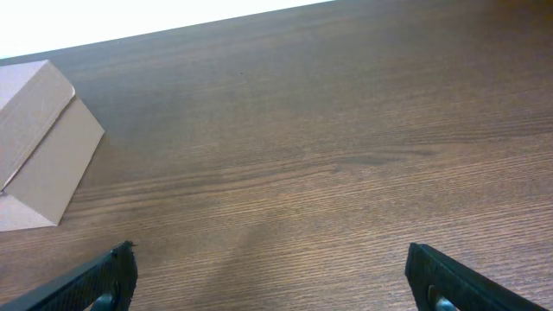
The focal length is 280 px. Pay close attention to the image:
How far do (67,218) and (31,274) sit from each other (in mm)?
52

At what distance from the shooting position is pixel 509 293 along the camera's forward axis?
62 mm

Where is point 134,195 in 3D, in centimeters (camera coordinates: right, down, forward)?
(-14.1, 4.2, 28.2)

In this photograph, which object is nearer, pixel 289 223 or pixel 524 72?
pixel 289 223

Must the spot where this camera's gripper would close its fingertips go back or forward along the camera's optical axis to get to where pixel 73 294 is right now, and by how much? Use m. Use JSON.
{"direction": "back", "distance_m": 0.029}

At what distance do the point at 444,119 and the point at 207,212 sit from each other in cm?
26.9

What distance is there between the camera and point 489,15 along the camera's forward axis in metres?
0.45

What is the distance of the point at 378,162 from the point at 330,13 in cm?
36.8

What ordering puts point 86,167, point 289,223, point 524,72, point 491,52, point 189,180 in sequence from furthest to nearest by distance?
point 491,52, point 524,72, point 86,167, point 189,180, point 289,223

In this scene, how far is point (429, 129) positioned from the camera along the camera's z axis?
299mm

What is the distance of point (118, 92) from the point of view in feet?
1.36

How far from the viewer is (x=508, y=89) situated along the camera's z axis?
32.8 cm

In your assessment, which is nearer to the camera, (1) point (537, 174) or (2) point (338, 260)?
(2) point (338, 260)

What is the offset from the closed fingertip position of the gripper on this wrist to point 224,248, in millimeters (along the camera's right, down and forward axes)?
(-41, 44, 140)

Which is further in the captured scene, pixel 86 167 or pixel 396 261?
pixel 86 167

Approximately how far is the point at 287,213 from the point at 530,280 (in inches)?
7.04

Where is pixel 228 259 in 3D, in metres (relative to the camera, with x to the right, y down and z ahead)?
(-0.037, 0.085, 0.227)

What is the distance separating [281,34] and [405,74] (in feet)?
0.73

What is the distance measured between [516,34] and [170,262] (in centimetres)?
54.2

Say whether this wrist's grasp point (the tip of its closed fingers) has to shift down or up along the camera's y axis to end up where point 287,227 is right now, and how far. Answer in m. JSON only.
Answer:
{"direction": "down", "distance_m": 0.028}

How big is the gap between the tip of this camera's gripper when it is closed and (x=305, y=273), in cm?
13.4

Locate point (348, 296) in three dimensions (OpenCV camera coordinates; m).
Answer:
(0.053, 0.102, 0.199)

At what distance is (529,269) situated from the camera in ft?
0.65

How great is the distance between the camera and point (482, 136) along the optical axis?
0.28 meters

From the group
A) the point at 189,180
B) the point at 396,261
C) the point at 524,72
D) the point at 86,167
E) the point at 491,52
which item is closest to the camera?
the point at 396,261

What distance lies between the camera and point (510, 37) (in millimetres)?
403

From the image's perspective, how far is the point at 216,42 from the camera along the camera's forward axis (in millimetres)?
491
